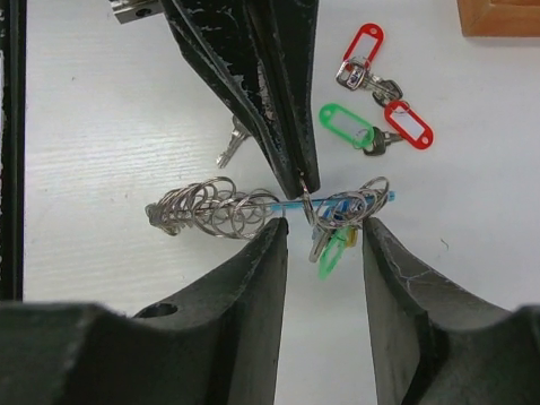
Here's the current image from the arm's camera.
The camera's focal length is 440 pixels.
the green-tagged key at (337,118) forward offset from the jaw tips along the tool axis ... 17.9 cm
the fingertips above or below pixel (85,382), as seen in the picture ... above
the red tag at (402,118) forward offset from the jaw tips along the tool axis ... 18.4 cm
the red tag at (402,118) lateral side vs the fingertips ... right
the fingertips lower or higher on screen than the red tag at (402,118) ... lower
